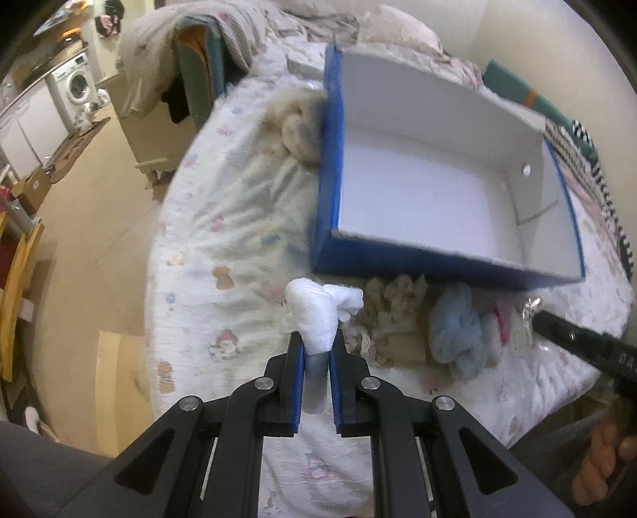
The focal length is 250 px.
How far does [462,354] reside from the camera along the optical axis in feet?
0.590

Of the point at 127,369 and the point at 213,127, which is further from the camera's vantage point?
the point at 127,369

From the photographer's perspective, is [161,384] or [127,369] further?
[127,369]

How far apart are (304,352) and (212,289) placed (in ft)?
0.495

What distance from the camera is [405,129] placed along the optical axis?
0.294 metres

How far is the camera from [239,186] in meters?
0.282

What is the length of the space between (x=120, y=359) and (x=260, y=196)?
0.571 m

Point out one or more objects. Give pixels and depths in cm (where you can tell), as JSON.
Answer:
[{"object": "white sock", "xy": [314, 315], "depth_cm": 10.9}, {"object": "blanket", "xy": [150, 58]}, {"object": "blue cardboard box", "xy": [330, 167]}, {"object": "checked cloth", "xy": [597, 179]}, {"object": "beige frilly cloth", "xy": [394, 303], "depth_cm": 21.7}]

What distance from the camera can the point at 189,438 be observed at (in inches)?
2.01

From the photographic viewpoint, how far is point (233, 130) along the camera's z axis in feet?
1.039

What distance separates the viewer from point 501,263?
0.485 feet

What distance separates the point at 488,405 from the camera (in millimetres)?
192

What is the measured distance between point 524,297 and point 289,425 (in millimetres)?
375

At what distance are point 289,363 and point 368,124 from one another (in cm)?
33.1

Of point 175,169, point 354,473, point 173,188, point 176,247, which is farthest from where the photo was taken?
point 175,169

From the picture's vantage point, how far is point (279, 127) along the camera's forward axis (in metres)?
0.318

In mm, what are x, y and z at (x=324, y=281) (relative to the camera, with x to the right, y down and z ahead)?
(9, 10, 241)

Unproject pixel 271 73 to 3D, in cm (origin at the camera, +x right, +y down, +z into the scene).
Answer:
(-10.0, -44.2, 41.1)
